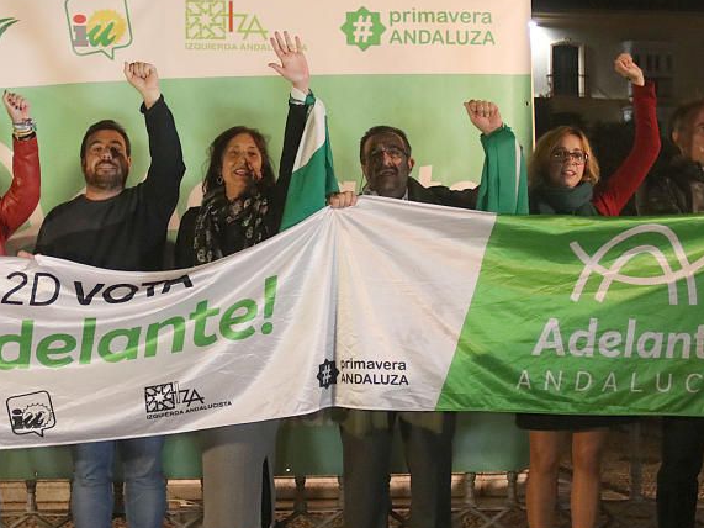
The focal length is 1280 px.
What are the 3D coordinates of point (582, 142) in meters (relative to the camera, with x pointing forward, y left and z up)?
(5.84, -1.03, 0.54)

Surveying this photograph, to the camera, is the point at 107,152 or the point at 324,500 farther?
the point at 324,500

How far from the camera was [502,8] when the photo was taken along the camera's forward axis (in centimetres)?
654

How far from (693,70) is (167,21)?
34663 millimetres

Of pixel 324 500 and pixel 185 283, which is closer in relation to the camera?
pixel 185 283

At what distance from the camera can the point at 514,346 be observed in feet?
18.2

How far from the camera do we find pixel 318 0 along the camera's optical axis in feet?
21.1

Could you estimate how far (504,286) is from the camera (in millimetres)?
5566

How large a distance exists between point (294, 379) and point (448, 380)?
667 mm

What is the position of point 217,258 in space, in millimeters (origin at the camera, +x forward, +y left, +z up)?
(5641, 596, 25)

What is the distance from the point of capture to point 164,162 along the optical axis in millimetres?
5549

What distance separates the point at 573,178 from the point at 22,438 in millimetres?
2679

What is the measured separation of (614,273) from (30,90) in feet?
9.57

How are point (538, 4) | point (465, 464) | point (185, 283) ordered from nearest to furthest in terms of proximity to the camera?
point (185, 283)
point (465, 464)
point (538, 4)

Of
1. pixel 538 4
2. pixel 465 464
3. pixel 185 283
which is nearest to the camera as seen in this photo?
pixel 185 283

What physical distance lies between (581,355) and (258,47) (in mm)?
2216

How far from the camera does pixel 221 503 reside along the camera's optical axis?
5546 mm

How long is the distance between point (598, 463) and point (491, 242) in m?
1.10

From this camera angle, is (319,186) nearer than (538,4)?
Yes

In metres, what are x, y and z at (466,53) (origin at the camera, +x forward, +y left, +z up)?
(6.52, -0.58, 1.06)

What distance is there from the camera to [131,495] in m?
5.57

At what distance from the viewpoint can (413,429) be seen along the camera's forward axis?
18.5 ft

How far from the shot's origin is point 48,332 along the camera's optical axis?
5296 millimetres
